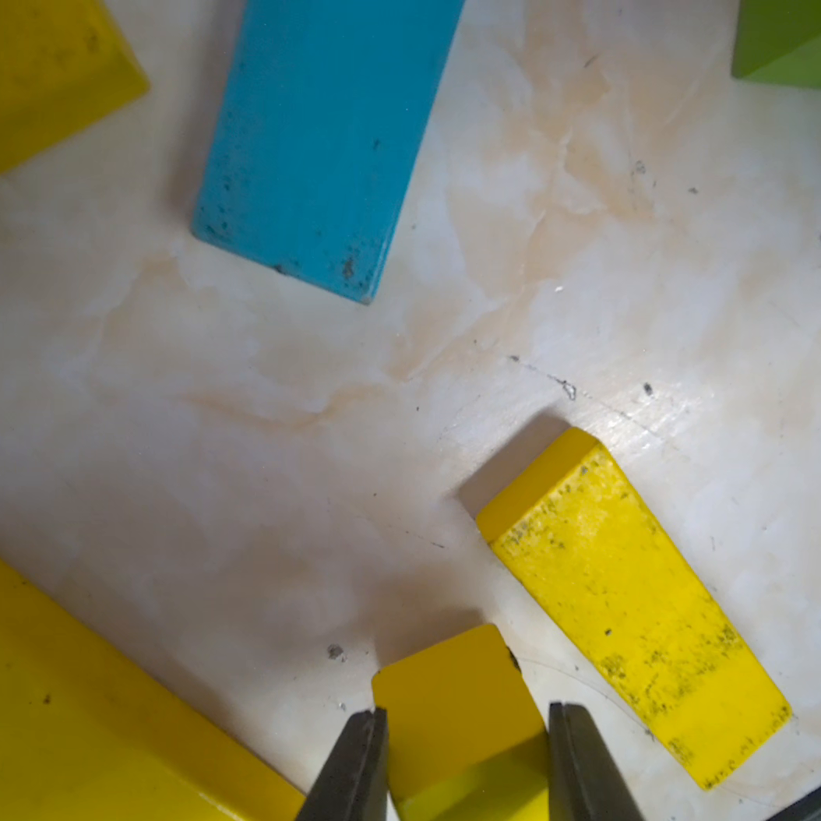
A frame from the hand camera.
(1) Tell me the gap between the fingertips and the yellow cube at (x=470, y=764). Reply in plain English.
Solution: I estimate 0.6 centimetres.
